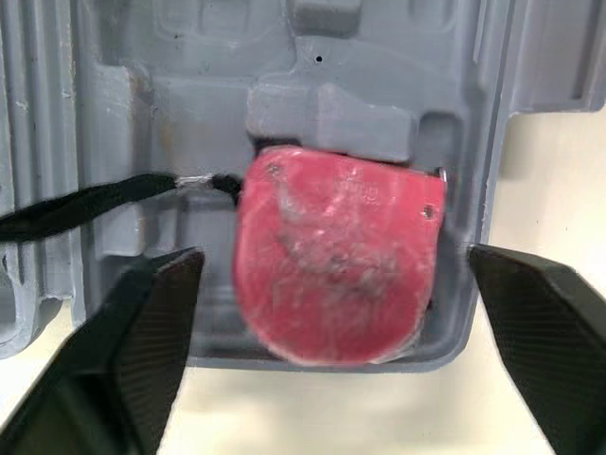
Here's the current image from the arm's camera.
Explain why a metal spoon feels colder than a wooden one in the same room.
Metal conducts heat away from your hand faster than wood does.
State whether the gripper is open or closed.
The gripper is open.
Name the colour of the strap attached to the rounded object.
Black.
Give me the range from the camera to the red tape measure at pixel <336, 250>.
About 9.6 centimeters.
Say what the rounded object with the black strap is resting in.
It is resting in a grey plastic case with moulded compartments.
The point at <390, 341> vs the point at <431, 392>: is the first one farther from the camera? True or false?
False.
